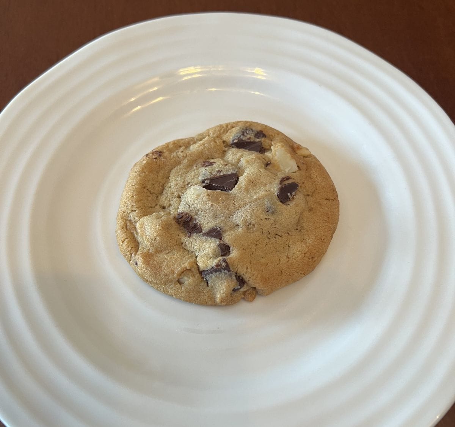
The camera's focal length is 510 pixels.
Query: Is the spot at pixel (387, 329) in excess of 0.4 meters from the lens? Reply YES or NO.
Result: NO
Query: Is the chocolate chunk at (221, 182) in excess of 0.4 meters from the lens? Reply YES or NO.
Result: NO
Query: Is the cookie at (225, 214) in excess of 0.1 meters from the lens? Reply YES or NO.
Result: YES
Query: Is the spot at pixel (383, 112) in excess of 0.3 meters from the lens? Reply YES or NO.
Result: NO
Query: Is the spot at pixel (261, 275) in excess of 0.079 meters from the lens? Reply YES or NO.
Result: YES
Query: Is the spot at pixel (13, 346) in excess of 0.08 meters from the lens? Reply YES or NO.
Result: YES
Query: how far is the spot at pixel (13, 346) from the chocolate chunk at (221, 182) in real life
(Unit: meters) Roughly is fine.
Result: Roughly 0.10 meters
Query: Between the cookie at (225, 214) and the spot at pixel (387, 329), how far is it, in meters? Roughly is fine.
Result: Roughly 0.07 meters
